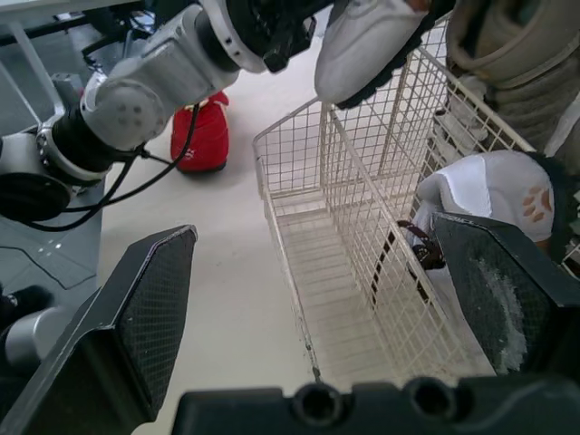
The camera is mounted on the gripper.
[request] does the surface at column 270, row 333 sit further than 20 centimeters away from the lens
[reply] Yes.
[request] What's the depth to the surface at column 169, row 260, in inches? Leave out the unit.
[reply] 3.2
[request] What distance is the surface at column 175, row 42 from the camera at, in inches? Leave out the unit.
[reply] 9.5
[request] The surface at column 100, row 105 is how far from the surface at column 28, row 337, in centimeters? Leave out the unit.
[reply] 24.6
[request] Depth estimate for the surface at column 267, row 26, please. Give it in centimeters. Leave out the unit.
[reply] 21.7
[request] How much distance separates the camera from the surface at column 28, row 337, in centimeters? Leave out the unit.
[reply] 34.3
